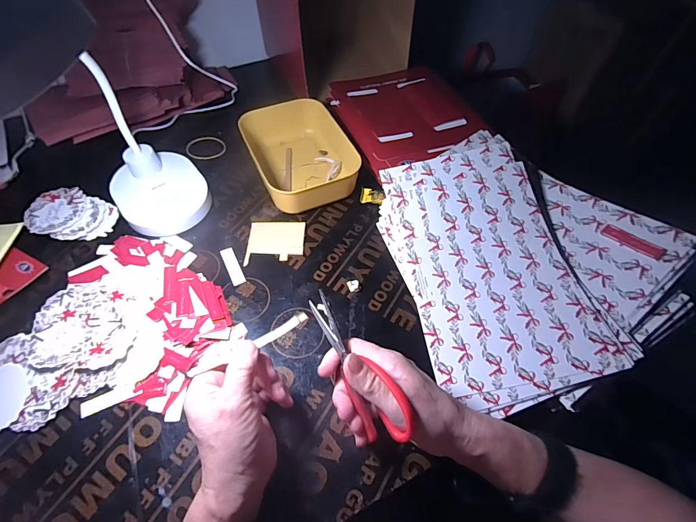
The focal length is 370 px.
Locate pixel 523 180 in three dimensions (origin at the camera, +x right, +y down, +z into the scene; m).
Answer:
(0.224, -0.103, 0.467)

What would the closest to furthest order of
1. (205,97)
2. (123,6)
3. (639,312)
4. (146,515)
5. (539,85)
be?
(146,515) < (639,312) < (123,6) < (205,97) < (539,85)

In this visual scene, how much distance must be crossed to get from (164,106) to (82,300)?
34.0cm

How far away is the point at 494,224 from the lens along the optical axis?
45.2 centimetres

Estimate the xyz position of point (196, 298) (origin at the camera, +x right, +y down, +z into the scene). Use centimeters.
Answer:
(-18.3, 4.6, 44.2)

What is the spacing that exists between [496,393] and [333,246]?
0.877ft

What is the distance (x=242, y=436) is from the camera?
10.99 inches

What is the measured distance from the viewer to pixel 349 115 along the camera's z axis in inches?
23.79

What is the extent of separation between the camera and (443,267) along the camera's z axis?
0.440 metres

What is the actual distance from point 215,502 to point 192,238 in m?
0.341

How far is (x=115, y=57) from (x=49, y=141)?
0.556ft

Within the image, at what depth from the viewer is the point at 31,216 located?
50.0cm

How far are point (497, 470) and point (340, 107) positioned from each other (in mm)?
554

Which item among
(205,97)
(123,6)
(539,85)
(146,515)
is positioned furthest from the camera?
(539,85)

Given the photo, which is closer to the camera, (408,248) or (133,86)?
(408,248)

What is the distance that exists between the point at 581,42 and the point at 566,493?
3.765ft

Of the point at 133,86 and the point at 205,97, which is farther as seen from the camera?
the point at 205,97

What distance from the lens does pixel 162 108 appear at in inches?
23.61

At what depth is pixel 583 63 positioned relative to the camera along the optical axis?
101.0cm

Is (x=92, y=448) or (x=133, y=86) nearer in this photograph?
(x=92, y=448)

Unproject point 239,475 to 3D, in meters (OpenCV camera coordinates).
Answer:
(-0.081, 0.161, 0.276)

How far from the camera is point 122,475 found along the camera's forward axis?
34.9 cm

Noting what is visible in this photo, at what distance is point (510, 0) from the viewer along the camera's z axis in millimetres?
1025
